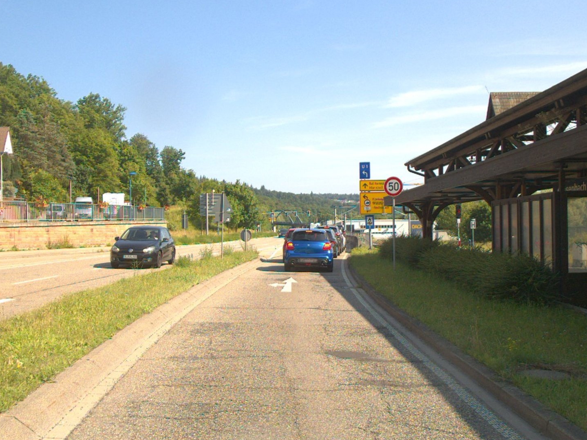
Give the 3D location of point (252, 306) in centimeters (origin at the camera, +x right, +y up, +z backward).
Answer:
(-76, -154, -1223)

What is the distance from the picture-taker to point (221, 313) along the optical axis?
36.6 feet

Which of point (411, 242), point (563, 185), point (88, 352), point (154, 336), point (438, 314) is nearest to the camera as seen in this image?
point (88, 352)

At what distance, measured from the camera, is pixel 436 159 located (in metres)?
30.3

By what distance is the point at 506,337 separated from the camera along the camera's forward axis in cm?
791

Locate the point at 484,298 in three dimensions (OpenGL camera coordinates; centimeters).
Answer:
(361, -143, -1260)

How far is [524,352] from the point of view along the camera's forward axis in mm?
6938

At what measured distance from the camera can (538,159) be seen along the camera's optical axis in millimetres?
13177

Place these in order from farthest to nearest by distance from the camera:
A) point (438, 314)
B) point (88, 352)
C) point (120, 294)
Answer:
point (120, 294) > point (438, 314) > point (88, 352)

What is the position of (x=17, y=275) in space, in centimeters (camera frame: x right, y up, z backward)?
(-777, -149, -1831)

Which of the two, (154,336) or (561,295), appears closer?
(154,336)

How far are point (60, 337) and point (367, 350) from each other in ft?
11.8

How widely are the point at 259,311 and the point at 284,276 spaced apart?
8.68m

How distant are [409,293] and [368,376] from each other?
20.9ft

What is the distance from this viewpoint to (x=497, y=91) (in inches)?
1007

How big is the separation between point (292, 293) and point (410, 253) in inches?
315

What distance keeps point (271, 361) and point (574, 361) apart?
10.2ft

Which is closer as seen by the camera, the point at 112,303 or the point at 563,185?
the point at 112,303

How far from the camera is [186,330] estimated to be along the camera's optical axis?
9.26 m

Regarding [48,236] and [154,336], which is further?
[48,236]

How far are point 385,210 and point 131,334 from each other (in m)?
29.4

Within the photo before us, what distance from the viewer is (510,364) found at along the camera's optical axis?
21.2 feet

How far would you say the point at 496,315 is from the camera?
994cm
